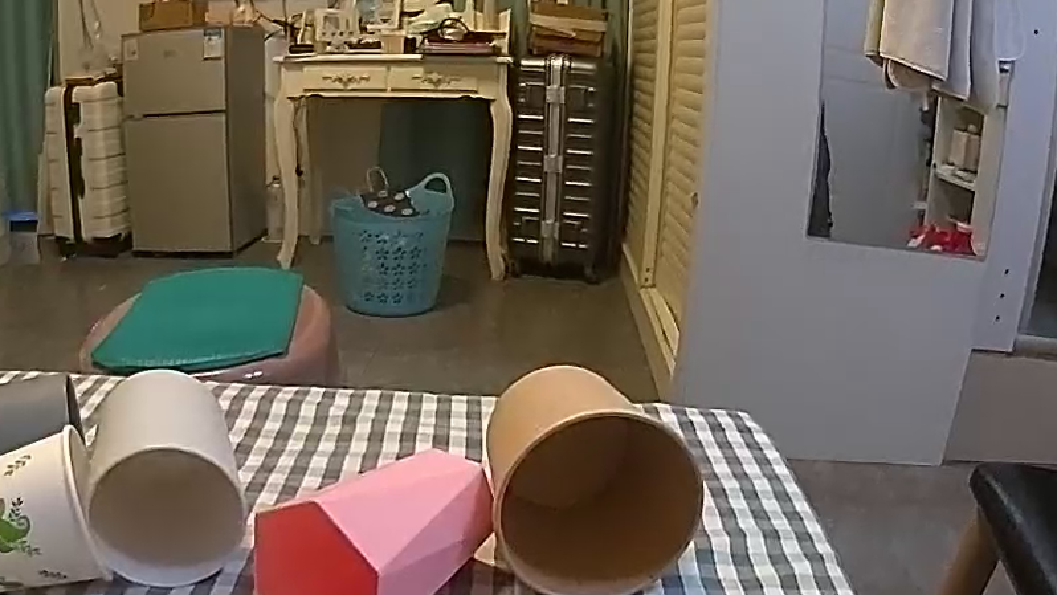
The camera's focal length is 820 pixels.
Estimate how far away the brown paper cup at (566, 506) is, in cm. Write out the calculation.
True span ≈ 8.9 cm
Edge pixels: (516, 572), (640, 410)
Span in the image = √((640 − 516)² + (572 − 410)²) = 204 px
Depth = focal length × true span ÷ span in the image = 820 × 8.9 ÷ 204 = 35.8 cm
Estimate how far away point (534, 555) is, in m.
0.356
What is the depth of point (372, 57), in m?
2.462
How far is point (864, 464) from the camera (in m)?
1.494
